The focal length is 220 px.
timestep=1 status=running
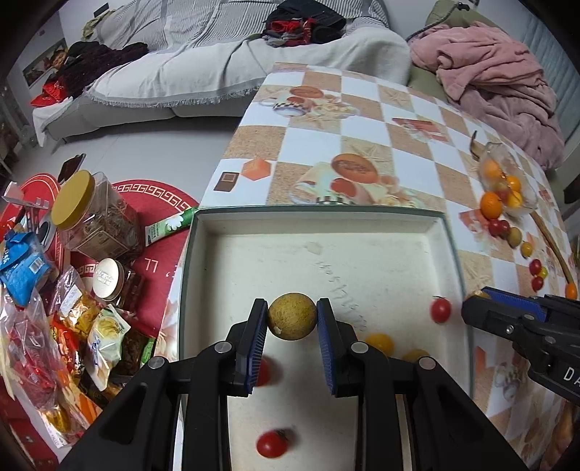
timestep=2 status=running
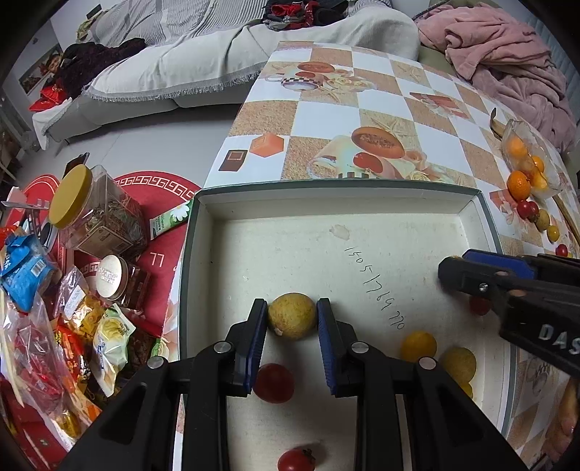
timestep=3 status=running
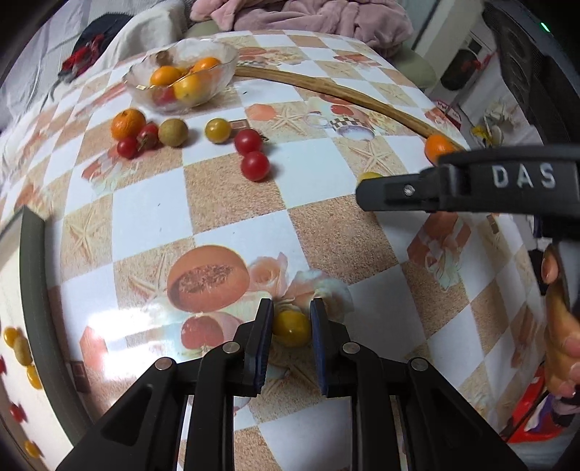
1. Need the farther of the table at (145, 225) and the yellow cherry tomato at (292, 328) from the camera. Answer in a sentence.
That's the table.
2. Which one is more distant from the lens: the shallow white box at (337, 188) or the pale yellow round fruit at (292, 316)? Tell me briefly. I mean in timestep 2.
Probably the shallow white box.
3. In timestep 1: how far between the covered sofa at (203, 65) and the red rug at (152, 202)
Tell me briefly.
Approximately 0.629 metres.
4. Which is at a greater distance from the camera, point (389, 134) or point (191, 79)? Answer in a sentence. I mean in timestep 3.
The more distant is point (389, 134).
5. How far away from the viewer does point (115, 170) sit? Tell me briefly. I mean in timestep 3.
Depth: 0.144 metres.
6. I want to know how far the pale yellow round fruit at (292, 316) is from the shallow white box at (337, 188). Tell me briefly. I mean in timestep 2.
Roughly 0.078 metres.
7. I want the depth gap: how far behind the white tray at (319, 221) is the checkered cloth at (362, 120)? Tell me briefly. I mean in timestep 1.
About 0.090 metres.
